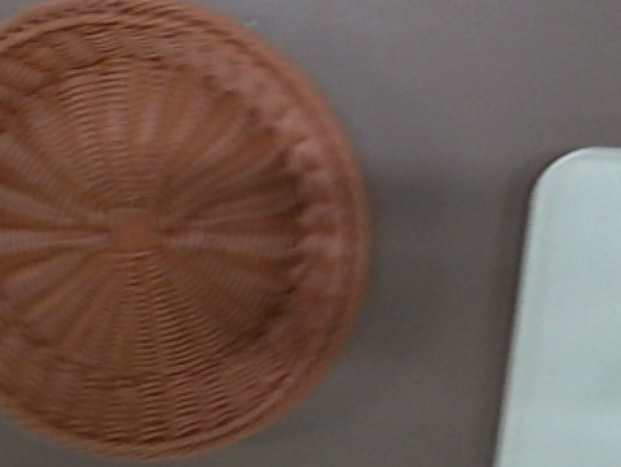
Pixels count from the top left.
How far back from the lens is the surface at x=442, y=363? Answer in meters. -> Depth: 0.527 m.
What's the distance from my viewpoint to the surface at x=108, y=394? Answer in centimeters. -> About 50.5 cm.
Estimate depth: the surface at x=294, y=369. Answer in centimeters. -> About 47.3 cm.
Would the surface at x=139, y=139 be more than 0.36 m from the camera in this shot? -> Yes.
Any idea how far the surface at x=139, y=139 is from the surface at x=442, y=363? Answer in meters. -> Approximately 0.257 m.
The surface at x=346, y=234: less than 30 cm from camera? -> No.
